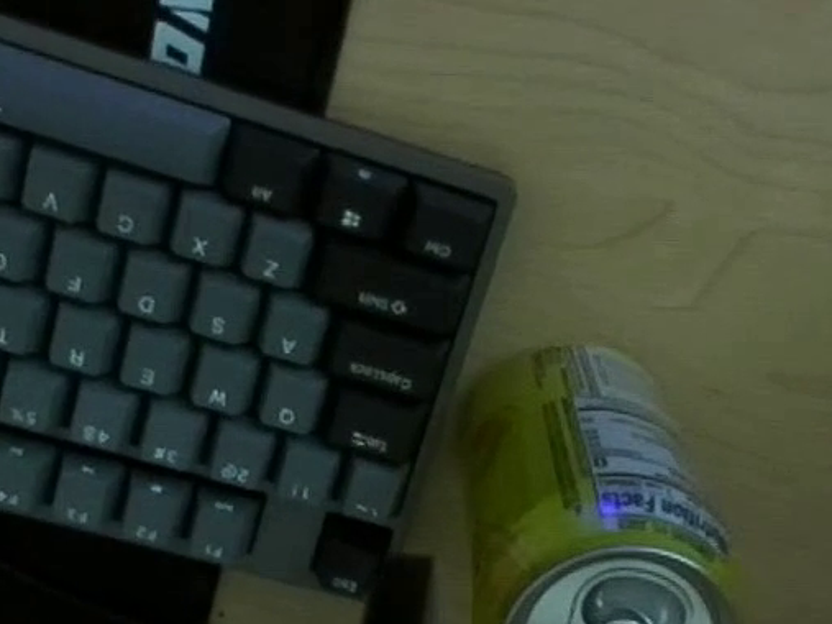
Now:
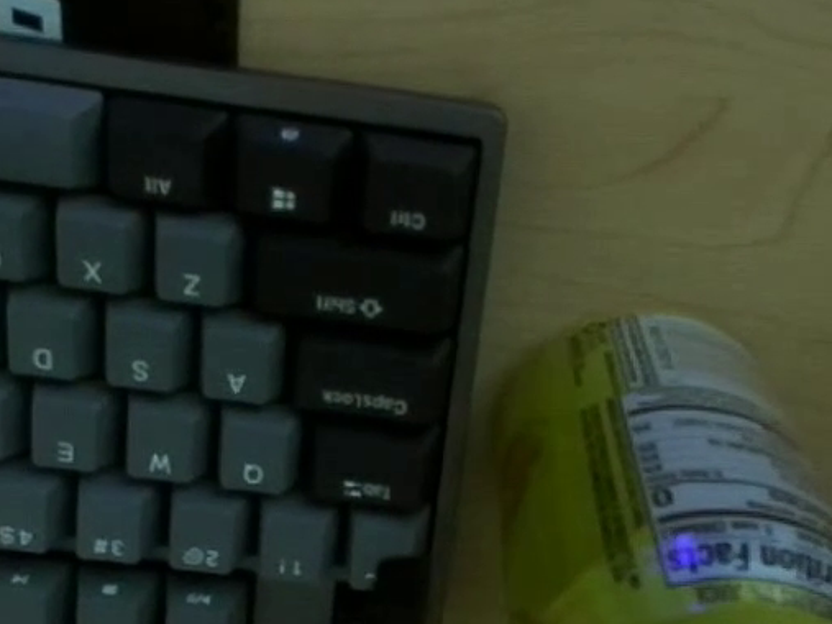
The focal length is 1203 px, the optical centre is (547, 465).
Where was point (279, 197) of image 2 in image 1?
[348, 217]
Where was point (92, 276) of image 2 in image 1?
[198, 250]
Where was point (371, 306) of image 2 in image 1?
[399, 306]
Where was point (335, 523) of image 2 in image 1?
[339, 463]
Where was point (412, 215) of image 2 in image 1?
[441, 246]
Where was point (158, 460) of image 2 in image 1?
[217, 394]
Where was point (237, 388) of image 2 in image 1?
[287, 350]
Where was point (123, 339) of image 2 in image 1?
[210, 300]
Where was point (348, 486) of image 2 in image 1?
[356, 437]
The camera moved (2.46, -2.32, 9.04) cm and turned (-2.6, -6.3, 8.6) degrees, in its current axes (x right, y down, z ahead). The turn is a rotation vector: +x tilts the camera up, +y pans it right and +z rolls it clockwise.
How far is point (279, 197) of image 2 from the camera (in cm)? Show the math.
In image 1: (348, 217)
Lens distortion: small
With the camera's turn undone = (348, 217) rotated by (2.6, 6.3, -8.6) degrees = (442, 186)
Disparity in x = 442 - 279 = 163 px
Pixels from centre = 442 - 547 = -105 px
Depth = (focal length * move right - pixels from centre * move ahead) / disparity = (1203 * 2.46 - (-105) * 9.04) / 163 = (2959.38 - (-949.2)) / 163 = 3908.58 / 163 = 24.0 cm
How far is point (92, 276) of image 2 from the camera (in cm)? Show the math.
In image 1: (198, 250)
Lens distortion: small
With the camera's turn undone = (198, 250) rotated by (2.6, 6.3, -8.6) degrees = (303, 244)
Disparity in x = 303 - 92 = 211 px
Pixels from centre = 303 - 547 = -244 px
Depth = (focal length * move right - pixels from centre * move ahead) / disparity = (1203 * 2.46 - (-244) * 9.04) / 211 = (2959.38 - (-2205.76)) / 211 = 5165.14 / 211 = 24.5 cm
